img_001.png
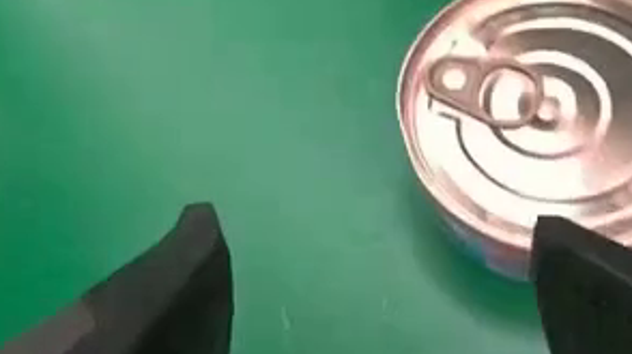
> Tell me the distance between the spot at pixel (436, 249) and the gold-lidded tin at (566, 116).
2.4 in
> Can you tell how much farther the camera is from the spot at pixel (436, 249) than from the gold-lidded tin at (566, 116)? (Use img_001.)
1.5 in
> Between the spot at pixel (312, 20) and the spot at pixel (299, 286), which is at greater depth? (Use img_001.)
the spot at pixel (312, 20)
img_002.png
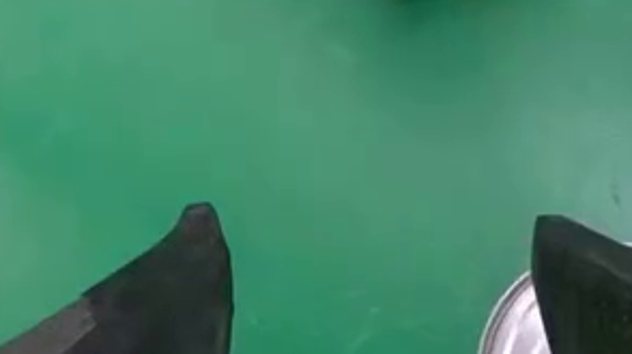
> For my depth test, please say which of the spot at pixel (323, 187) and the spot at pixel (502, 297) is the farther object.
the spot at pixel (323, 187)
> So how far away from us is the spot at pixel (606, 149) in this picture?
10.2 in
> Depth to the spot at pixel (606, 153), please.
10.2 in
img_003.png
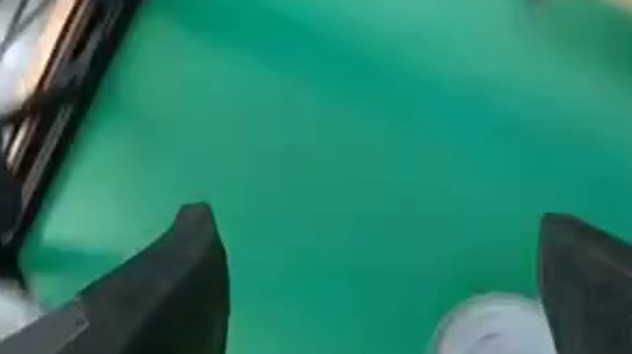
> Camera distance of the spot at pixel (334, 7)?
21.8 in
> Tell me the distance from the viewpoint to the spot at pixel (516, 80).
17.3 in
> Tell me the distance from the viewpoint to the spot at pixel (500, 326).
15.4 in
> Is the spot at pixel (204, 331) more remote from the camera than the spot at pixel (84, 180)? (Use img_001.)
nope
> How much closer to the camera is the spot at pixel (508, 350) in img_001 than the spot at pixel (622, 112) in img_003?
7.4 in
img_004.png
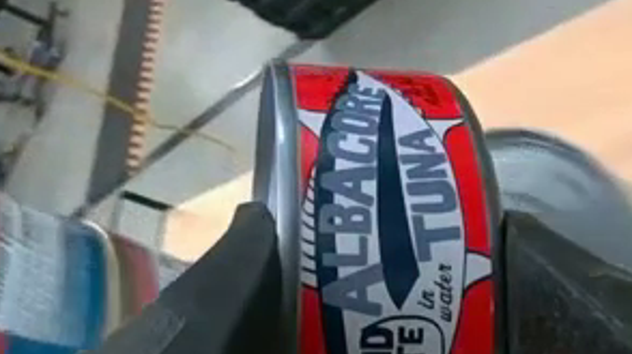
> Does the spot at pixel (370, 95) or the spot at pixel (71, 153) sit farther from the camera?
the spot at pixel (71, 153)
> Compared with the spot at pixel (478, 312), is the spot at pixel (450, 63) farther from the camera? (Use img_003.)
yep
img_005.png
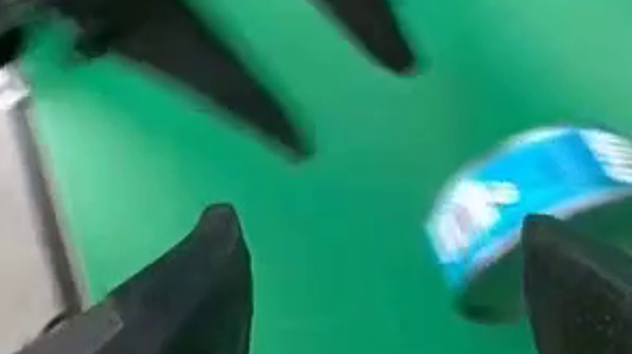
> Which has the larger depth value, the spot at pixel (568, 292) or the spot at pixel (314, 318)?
the spot at pixel (314, 318)
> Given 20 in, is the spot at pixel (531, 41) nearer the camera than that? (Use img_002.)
yep
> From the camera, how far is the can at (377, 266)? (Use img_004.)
3.7 in
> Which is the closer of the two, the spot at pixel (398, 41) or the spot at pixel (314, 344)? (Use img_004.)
the spot at pixel (314, 344)
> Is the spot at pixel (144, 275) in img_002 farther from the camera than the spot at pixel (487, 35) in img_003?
nope
